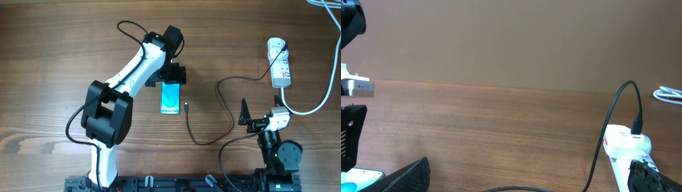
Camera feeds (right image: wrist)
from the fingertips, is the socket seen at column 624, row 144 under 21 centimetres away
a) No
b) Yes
a
